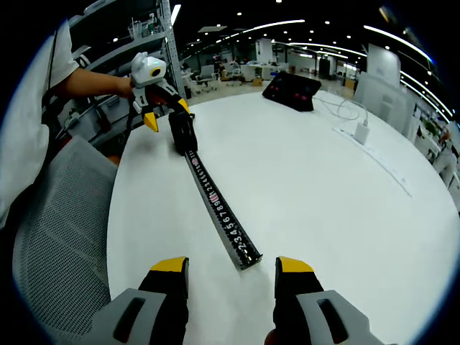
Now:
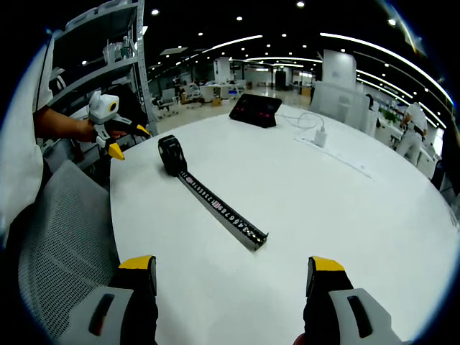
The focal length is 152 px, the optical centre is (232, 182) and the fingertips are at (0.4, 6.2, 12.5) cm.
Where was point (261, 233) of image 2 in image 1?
[255, 250]
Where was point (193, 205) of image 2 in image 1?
[192, 193]
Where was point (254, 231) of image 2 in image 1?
[248, 245]
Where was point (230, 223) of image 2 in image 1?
[221, 227]
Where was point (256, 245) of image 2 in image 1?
[244, 265]
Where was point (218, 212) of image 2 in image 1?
[212, 208]
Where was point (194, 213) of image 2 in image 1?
[190, 204]
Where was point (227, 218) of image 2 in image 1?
[221, 218]
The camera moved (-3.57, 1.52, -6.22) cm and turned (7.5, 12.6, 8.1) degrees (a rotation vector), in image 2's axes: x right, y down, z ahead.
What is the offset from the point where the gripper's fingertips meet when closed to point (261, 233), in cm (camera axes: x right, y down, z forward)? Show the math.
Match in image 1: (255, 250)
Lens distortion: small
Without the rotation = (255, 250) rotated by (-7.5, -12.6, -8.1) degrees = (233, 272)
Parallax in y = 272 − 233 = 39 px
Pixels from centre = 272 − 182 = 90 px
Depth = (focal length × move down − pixels from centre × move ahead) / parallax = (152 × 1.52 − 90 × (-6.22)) / 39 = (231.04 − (-559.8)) / 39 = 790.84 / 39 = 20.3 cm
Right of the camera ≈ 4.1 cm
Down from the camera ≈ 7.1 cm
From the fingertips = (right, down, depth) − fingertips = (4.1, 7.1, 20.3) − (0.4, 6.2, 12.5) = (3.7, 0.9, 7.8) cm
Between the fingers? no
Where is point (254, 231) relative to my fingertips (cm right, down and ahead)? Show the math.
Match in image 1: (248, 245)
Lens distortion: small
Without the rotation = (248, 245) rotated by (-7.5, -12.6, -8.1) degrees = (225, 269)
Parallax in y = 269 − 231 = 38 px
Pixels from centre = 269 − 182 = 87 px
Depth = (focal length × move down − pixels from centre × move ahead) / parallax = (152 × 1.52 − 87 × (-6.22)) / 38 = (231.04 − (-541.14)) / 38 = 772.18 / 38 = 20.3 cm
Right of the camera ≈ 3.1 cm
Down from the camera ≈ 6.8 cm
From the fingertips = (right, down, depth) − fingertips = (3.1, 6.8, 20.3) − (0.4, 6.2, 12.5) = (2.7, 0.6, 7.8) cm
Between the fingers? no
